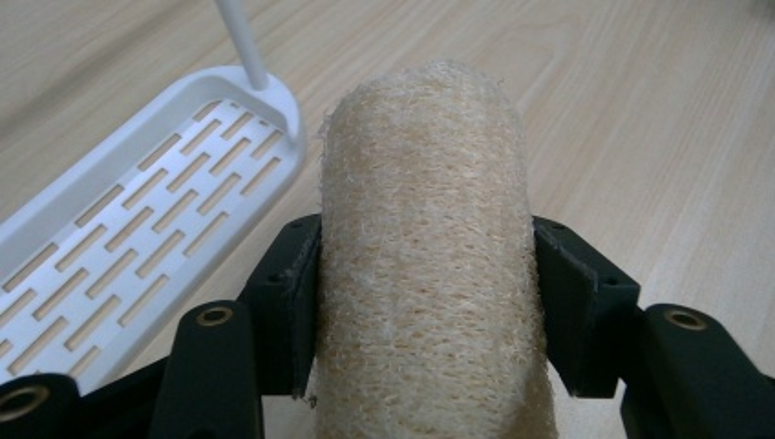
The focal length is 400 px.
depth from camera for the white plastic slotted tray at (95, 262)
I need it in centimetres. 15.1
